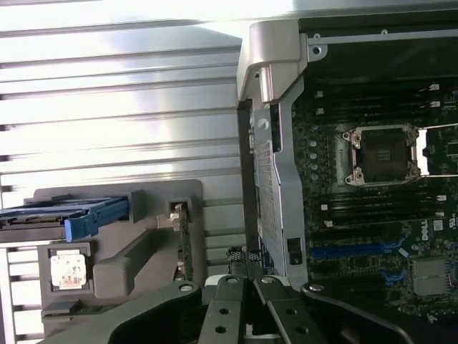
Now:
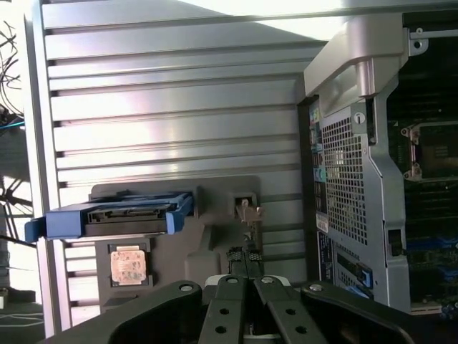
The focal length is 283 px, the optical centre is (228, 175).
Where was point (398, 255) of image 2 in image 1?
[298, 264]
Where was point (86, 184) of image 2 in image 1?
[31, 188]
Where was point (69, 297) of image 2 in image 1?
[12, 302]
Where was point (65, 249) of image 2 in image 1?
[8, 253]
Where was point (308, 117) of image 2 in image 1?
[248, 121]
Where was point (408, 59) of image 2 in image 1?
[307, 64]
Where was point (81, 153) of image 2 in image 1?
[24, 157]
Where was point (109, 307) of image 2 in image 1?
[50, 311]
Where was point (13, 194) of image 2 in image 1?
out of view
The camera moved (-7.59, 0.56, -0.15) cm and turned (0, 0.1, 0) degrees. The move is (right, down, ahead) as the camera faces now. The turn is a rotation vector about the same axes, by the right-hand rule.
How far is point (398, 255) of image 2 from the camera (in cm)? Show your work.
In image 1: (298, 264)
Lens distortion: small
Without the rotation = (298, 264) rotated by (0, -0.1, 0) degrees = (297, 264)
Shift in x = 297 - 398 = -101 px
Pixels from centre = 297 - 228 = 69 px
Depth = (focal length * move right - pixels from centre * move ahead) / shift = (283 * (-7.59) - 69 * (-0.15)) / (-101) = (-2147.97 - (-10.35)) / (-101) = -2137.62 / (-101) = 21.2 cm
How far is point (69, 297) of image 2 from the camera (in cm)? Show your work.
In image 1: (12, 302)
Lens distortion: small
Without the rotation = (12, 302) rotated by (0, -0.1, 0) degrees = (11, 302)
Shift in x = 11 - 69 = -58 px
Pixels from centre = 11 - 228 = -217 px
Depth = (focal length * move right - pixels from centre * move ahead) / shift = (283 * (-7.59) - (-217) * (-0.15)) / (-58) = (-2147.97 - 32.55) / (-58) = -2180.52 / (-58) = 37.6 cm
